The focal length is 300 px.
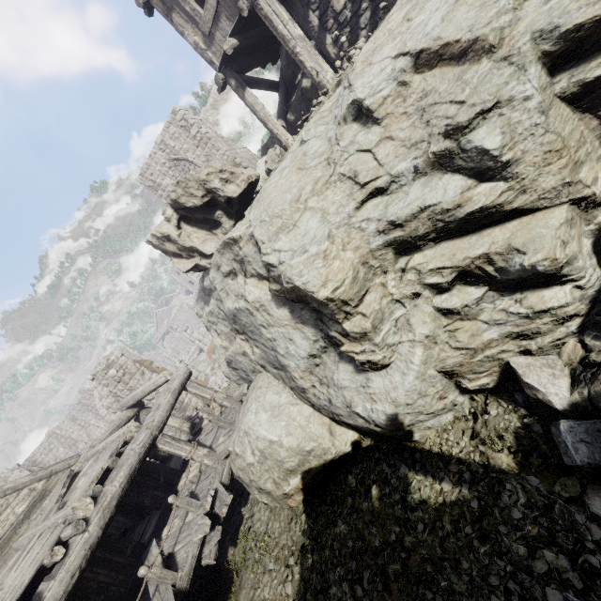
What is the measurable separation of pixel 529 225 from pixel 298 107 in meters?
9.02

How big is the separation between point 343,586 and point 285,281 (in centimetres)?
579

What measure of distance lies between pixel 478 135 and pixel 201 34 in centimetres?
930

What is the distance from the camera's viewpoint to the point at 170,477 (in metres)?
10.0

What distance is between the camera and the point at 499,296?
15.2ft

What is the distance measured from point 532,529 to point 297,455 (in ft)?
15.1

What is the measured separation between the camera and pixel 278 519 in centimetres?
811

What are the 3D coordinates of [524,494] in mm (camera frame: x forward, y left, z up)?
(4180, -3115, -2697)

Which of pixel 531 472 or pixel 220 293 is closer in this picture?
pixel 531 472

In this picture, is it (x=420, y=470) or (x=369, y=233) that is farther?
(x=420, y=470)

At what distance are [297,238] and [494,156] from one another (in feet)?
10.4

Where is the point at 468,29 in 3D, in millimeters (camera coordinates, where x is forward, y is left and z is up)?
(3979, -2219, 3587)

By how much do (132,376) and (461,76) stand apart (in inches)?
668

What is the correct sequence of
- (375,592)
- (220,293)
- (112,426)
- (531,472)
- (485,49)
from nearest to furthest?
1. (485,49)
2. (531,472)
3. (375,592)
4. (220,293)
5. (112,426)

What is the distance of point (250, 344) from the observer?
939 cm

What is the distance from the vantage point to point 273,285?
6.40 m

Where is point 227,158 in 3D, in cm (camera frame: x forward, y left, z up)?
(2081, 504, 985)

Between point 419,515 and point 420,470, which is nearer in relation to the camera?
point 419,515

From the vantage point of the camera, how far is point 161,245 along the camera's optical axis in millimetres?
9438

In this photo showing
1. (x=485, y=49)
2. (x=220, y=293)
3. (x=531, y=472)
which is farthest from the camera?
(x=220, y=293)

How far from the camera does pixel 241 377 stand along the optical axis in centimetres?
1138

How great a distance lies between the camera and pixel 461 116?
3.97m

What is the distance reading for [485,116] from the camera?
154 inches
